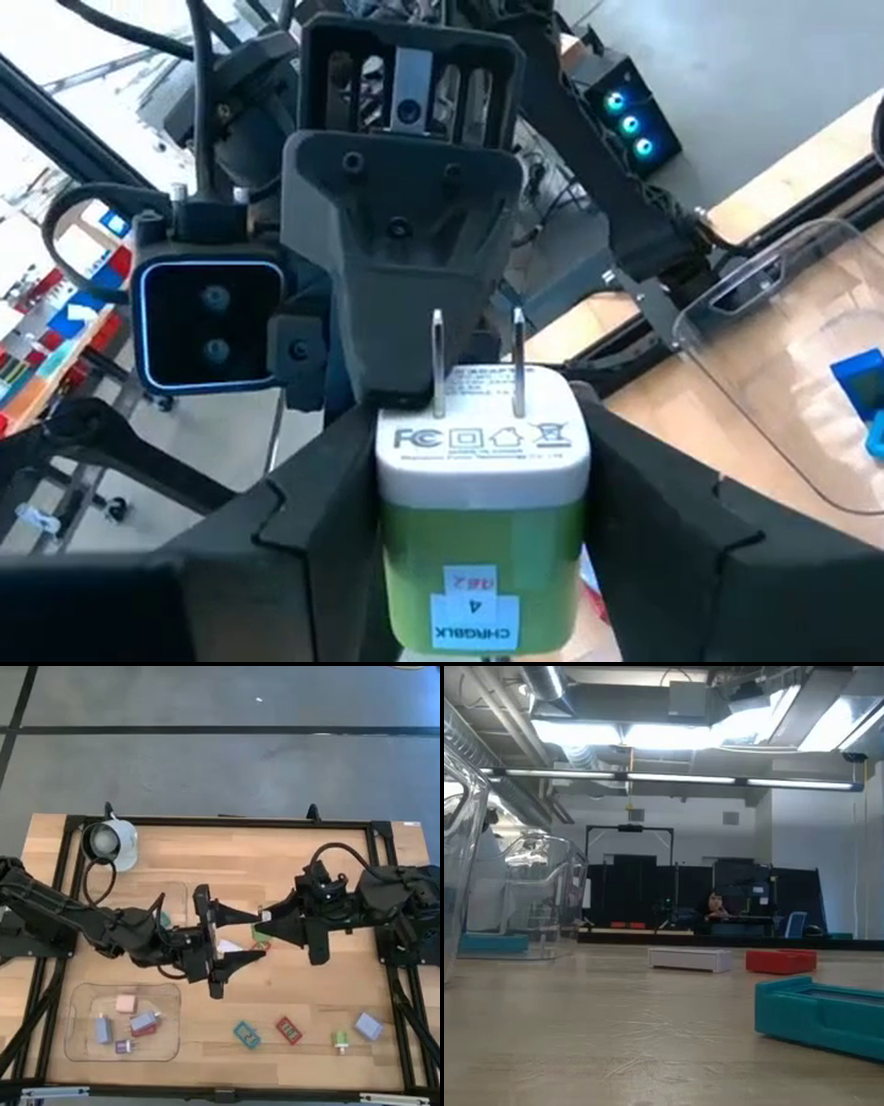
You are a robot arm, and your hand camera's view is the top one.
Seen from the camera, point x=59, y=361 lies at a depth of 3844mm.
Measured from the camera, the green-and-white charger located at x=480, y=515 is 90mm away.
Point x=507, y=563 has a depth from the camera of 93mm.
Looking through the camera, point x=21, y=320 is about 3972mm away.
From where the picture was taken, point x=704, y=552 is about 63mm away.
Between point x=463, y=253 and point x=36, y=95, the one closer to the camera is point x=463, y=253.
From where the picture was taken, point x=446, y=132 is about 170mm away.
